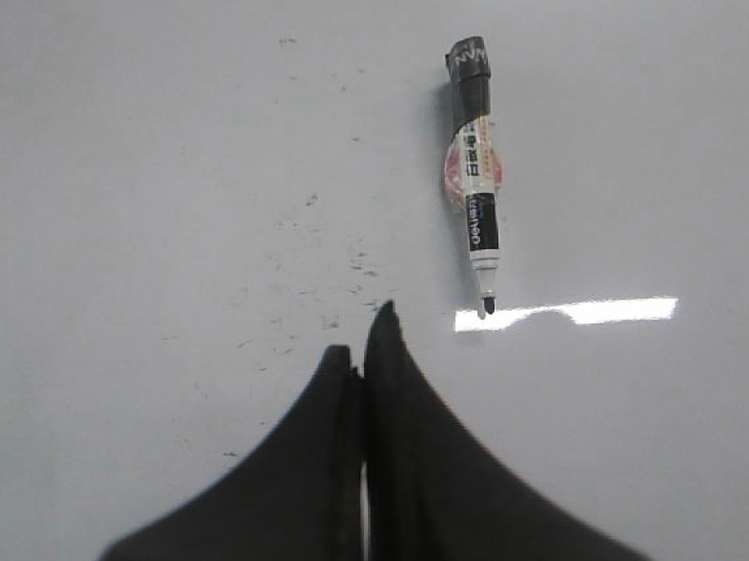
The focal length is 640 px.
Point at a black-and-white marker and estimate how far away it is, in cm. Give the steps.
Position in the image: (473, 181)
Endpoints: (466, 40), (481, 297)
Apparent size = √((481 − 466)² + (297 − 40)²) = 257 px
Physical size ≈ 12.8 cm
Depth = focal length × physical size ÷ apparent size = 640 × 12.8 ÷ 257 = 31.9 cm
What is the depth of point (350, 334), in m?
0.327
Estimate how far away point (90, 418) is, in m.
0.328
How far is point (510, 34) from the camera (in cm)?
34.9
